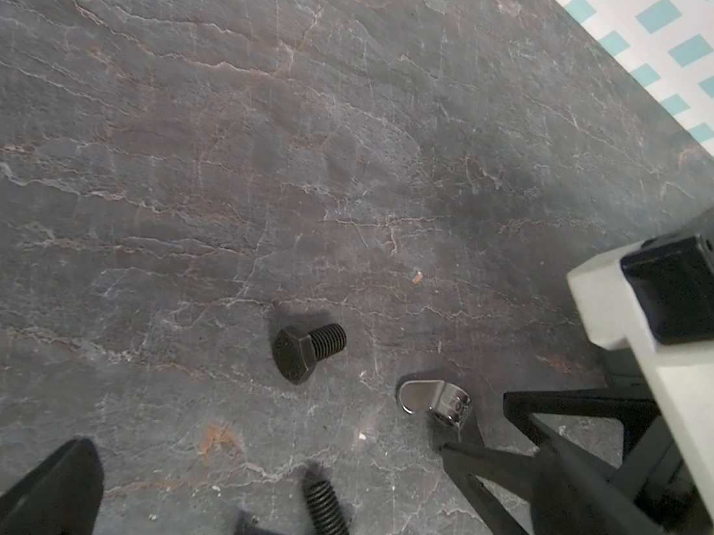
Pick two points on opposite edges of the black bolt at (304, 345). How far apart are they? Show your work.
Physical size: about 3.3 cm
Opposite edges: (277, 368), (331, 323)
Size in pixels = sqrt((331 - 277)^2 + (368 - 323)^2) = 70 px
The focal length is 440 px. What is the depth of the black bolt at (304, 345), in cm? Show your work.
Depth = focal length * physical size / size in pixels = 440 * 3.3 / 70 = 20.7 cm
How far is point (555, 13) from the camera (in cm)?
42.9
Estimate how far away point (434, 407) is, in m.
0.240
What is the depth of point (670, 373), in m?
0.143
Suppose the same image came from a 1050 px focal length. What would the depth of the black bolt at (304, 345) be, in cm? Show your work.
Depth = focal length * physical size / size in pixels = 1050 * 3.3 / 70 = 49.5 cm
